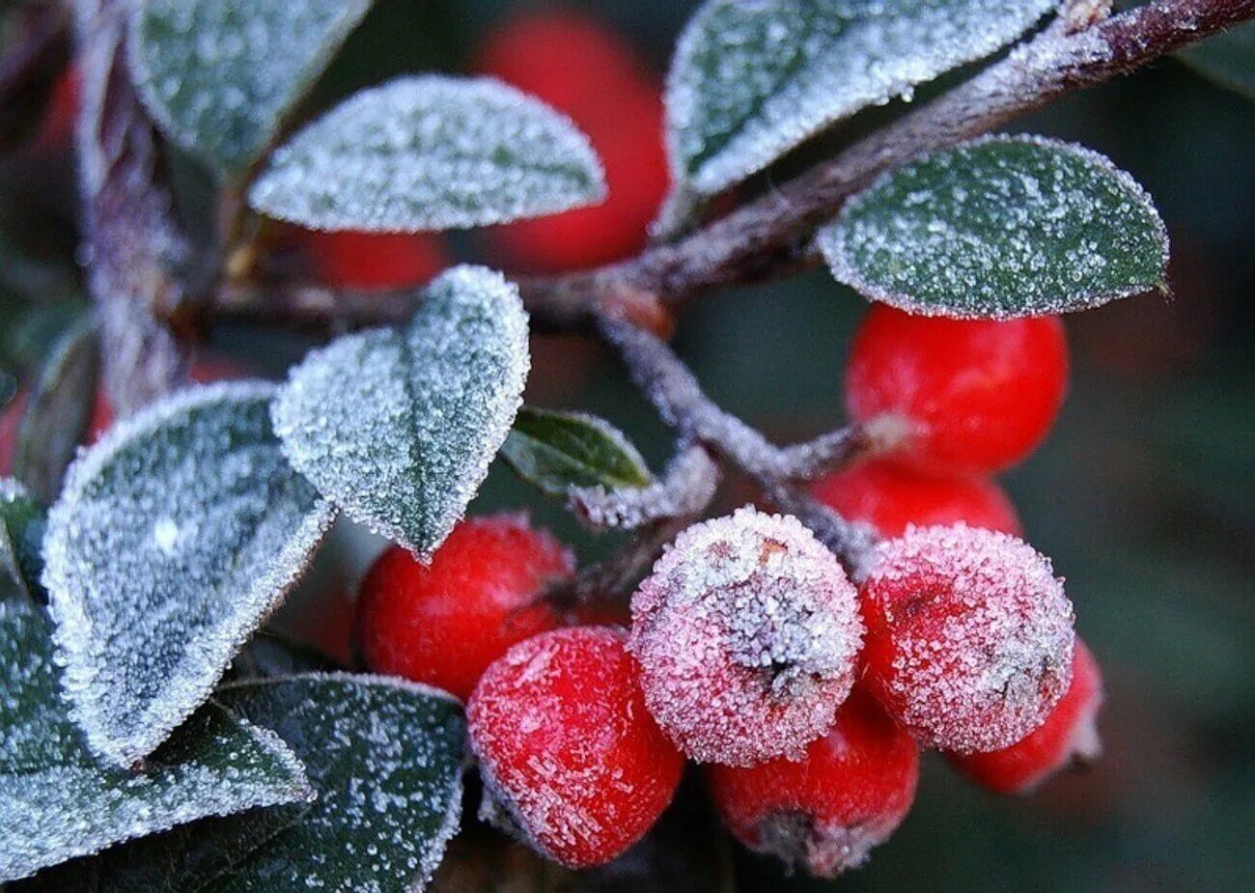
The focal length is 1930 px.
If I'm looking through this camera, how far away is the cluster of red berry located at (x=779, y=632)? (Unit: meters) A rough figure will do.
The range from the camera to the cluster of red berry located at (x=779, y=632) is 0.06 m.
